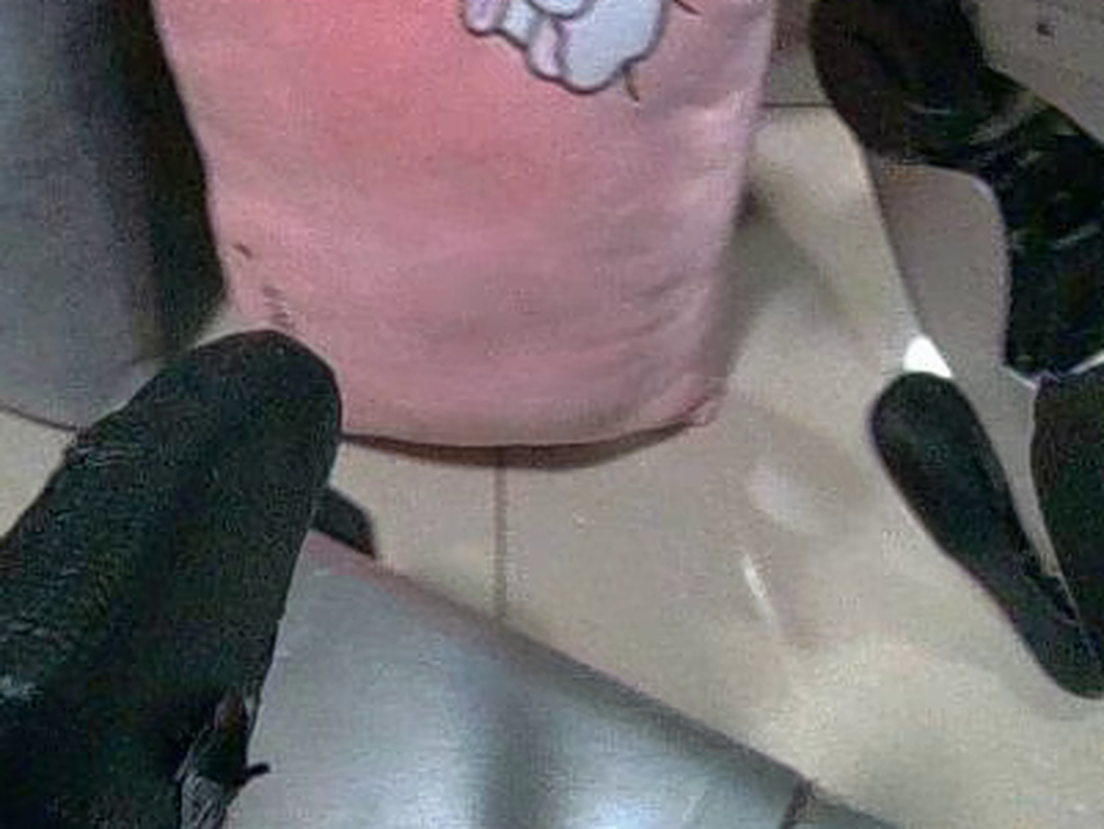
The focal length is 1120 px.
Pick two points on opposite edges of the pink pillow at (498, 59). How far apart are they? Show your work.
Real span ≈ 23.2 cm
Edges: (166, 40), (760, 74)
Apparent span = √((760 − 166)² + (74 − 40)²) = 595 px
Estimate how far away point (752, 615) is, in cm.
64.0
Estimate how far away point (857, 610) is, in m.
0.647
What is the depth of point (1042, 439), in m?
0.105
